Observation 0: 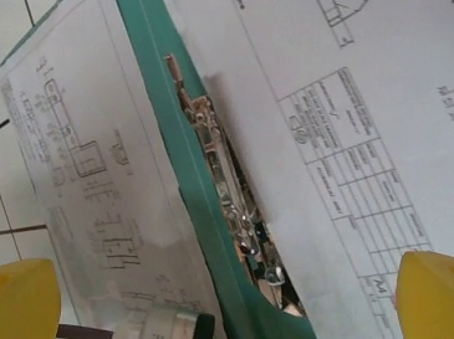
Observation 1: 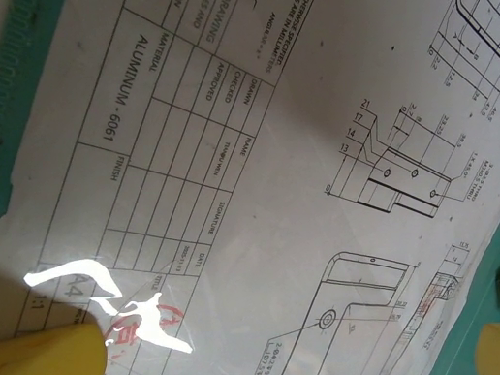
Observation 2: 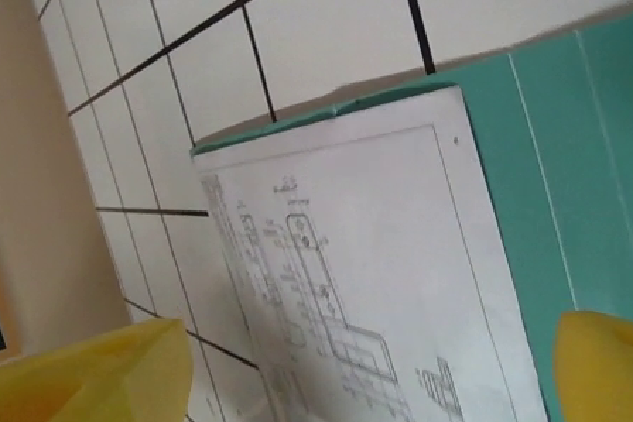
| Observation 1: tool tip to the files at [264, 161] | 5 centimetres. |
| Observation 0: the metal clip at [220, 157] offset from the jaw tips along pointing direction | 12 centimetres. |
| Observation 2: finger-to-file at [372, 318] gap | 14 centimetres. |
